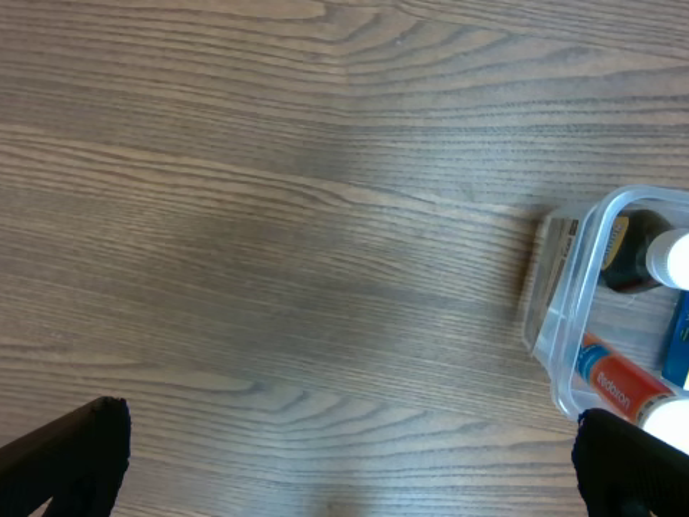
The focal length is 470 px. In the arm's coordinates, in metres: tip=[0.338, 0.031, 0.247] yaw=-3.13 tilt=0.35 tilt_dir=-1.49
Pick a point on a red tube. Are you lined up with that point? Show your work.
Red tube: pixel (625, 381)
Going straight down, the gripper lands at: (358, 269)
Error right in the picture ~ 0.142 m
Error up in the picture ~ -0.045 m
Picture right, in the arm's axes = (cos(yaw), sin(yaw)) = (cos(-3.13), sin(-3.13)) = (-1.000, -0.012)
Picture up, in the arm's axes = (-sin(yaw), cos(yaw)) = (0.012, -1.000)
Move = error right * picture right + error up * picture up = 0.142 * (-1.000, -0.012) + (-0.045) * (0.012, -1.000) = (-0.143, 0.043) m
Target = tip + move = (0.338, 0.031) + (-0.143, 0.043) = (0.195, 0.074) m
Length of the move = sqrt((-0.143)**2 + 0.043**2) = 0.149 m
Lined up (within 0.02 m)? 0.149 >= 0.02, so no
